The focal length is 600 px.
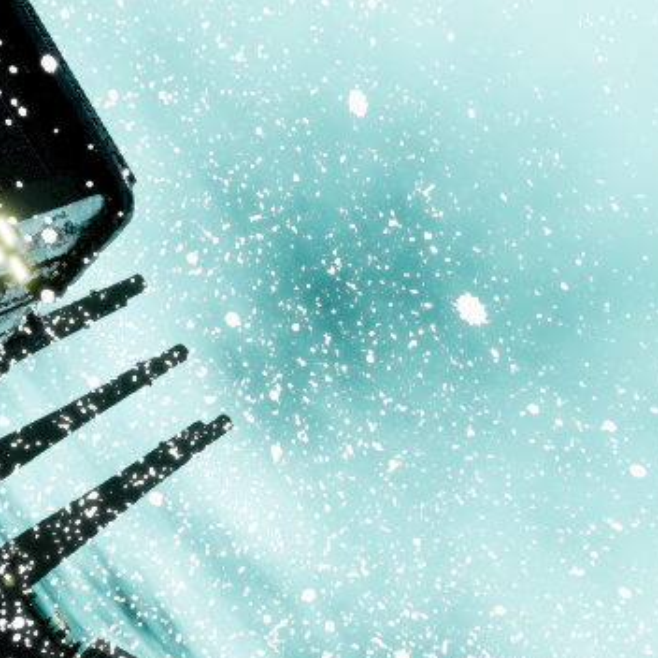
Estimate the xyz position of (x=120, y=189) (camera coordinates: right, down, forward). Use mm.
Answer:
(-6780, -4466, 20022)

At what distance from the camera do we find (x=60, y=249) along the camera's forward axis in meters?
26.4

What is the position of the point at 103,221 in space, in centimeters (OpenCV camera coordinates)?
(-767, -359, 2094)

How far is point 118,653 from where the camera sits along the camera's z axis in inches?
1952

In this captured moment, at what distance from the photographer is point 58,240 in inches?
972

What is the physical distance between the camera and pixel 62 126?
777 inches

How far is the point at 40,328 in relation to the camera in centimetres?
3853

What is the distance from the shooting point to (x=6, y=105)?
19.7m

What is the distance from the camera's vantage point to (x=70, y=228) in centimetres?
2396

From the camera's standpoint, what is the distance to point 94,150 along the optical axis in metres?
19.6

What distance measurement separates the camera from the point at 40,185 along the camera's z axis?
769 inches
